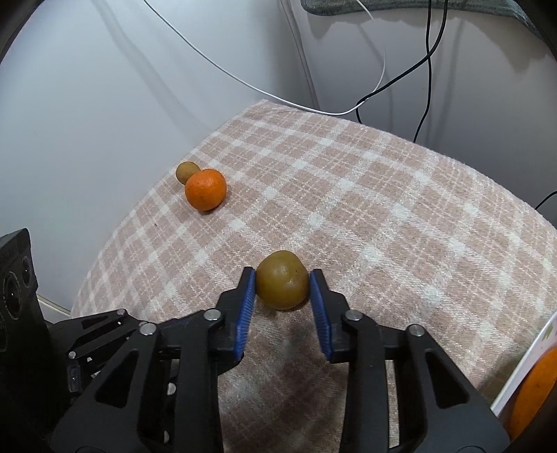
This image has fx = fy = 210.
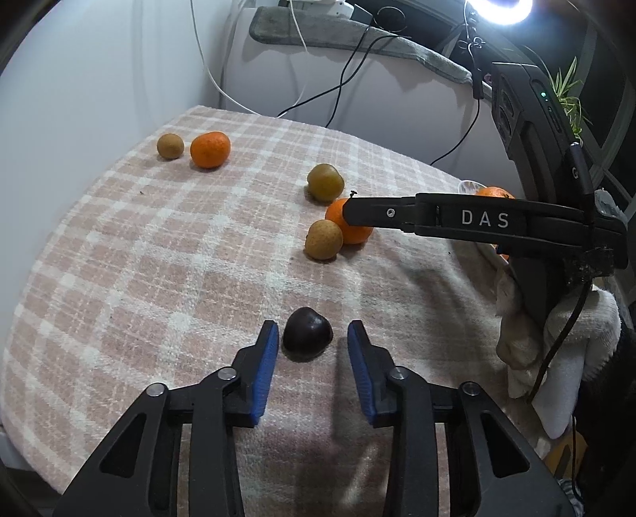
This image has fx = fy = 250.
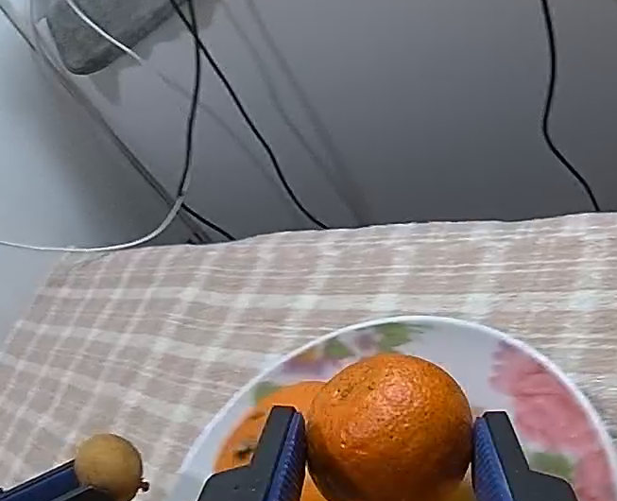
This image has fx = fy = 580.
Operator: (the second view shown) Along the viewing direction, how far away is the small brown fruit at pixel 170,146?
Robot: 18.9cm
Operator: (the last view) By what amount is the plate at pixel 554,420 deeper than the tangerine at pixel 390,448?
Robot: 5.7cm
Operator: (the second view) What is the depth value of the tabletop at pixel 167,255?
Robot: 13.6cm
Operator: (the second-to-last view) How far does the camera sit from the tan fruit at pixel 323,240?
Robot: 15.4cm
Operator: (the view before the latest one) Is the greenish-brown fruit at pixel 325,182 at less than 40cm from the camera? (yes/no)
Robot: Yes
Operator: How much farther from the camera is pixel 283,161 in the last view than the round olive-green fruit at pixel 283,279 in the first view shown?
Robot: 43.3cm
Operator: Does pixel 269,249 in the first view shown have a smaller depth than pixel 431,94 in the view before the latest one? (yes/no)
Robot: Yes
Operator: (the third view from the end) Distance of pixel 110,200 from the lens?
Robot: 21.3cm
